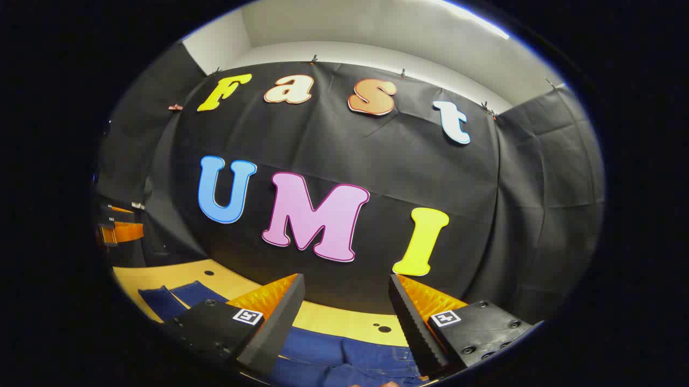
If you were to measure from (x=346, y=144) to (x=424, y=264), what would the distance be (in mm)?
571

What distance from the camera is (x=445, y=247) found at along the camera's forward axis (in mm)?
538

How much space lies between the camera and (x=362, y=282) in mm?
574

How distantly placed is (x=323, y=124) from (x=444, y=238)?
0.647 meters

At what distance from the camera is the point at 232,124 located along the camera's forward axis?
23.85 inches

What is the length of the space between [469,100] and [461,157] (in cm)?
38.8

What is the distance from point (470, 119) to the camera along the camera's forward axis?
0.557 m

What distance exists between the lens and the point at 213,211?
0.592m

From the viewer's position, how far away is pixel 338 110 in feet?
1.933

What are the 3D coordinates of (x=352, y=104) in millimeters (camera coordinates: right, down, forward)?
(30, -394, 592)

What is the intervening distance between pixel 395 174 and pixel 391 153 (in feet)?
0.266

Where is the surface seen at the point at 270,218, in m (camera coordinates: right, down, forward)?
(-0.274, 0.103, 0.594)

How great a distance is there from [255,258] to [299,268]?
7.68 inches

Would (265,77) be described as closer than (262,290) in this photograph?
No

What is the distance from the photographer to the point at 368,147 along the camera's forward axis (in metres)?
0.574

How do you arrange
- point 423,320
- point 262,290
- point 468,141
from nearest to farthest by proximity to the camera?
point 423,320, point 262,290, point 468,141

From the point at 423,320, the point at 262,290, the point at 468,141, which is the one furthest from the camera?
the point at 468,141

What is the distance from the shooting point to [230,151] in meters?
0.605

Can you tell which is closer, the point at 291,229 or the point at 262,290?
the point at 262,290

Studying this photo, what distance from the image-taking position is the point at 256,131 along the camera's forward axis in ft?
1.984

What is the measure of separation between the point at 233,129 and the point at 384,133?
641 millimetres

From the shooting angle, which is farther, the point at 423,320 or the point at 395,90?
the point at 395,90

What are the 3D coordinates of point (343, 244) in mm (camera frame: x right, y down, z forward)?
(-5, 200, 570)
